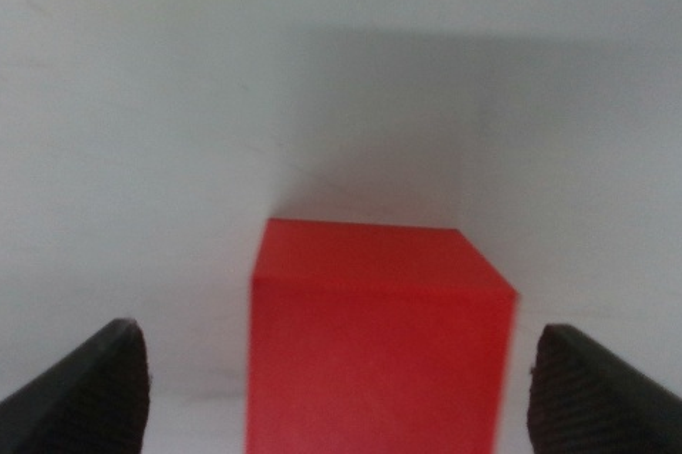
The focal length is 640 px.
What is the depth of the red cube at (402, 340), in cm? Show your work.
True size ~ 4.9 cm
Edge pixels: (250, 335), (509, 344)
Size in the image = sqrt((509 - 250)**2 + (344 - 335)**2) = 259 px
Distance from the camera = focal length * true size / size in the image = 640 * 4.9 / 259 = 12.1 cm
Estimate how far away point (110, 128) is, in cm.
15.5
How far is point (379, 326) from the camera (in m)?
0.115
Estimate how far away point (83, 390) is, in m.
0.091
